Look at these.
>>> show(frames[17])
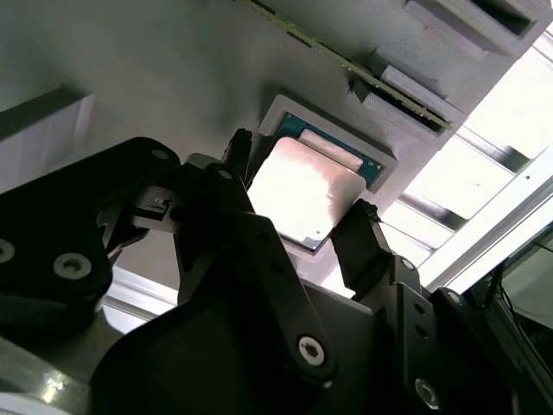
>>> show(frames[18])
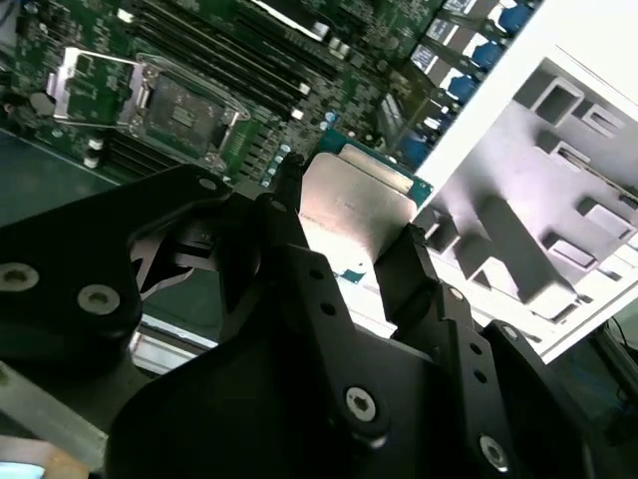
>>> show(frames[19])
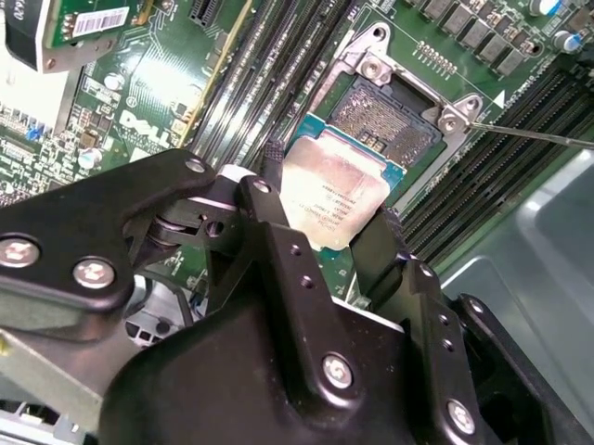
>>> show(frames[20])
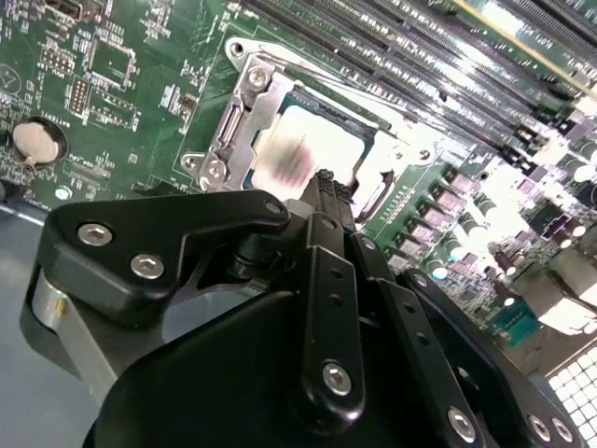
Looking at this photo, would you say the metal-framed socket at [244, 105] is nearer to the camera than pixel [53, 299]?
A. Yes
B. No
B
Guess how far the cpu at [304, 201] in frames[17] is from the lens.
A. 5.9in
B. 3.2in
A
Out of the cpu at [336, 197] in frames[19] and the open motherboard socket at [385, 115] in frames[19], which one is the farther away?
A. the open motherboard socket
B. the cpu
A
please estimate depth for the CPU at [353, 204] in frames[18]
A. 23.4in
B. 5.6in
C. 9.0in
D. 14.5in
B
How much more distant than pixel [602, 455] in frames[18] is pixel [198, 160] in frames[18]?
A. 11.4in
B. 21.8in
A
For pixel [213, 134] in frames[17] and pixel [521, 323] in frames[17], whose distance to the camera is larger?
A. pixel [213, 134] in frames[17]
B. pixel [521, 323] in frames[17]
B
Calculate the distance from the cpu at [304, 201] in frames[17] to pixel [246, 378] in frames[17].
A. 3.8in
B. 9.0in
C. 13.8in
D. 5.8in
A
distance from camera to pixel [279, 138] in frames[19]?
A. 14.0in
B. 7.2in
B
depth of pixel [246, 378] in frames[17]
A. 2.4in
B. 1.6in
A
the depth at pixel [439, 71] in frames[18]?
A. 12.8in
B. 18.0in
A
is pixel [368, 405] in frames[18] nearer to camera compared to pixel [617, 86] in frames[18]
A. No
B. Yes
B
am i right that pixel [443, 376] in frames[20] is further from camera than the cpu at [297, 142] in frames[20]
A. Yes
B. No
B
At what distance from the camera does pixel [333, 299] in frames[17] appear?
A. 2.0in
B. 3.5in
B
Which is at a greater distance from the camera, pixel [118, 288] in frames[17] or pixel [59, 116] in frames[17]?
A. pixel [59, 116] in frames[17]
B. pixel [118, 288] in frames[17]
B
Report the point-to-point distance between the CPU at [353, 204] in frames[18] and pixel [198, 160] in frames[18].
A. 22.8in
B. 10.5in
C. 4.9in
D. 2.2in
B
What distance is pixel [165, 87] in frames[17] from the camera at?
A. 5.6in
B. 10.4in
A
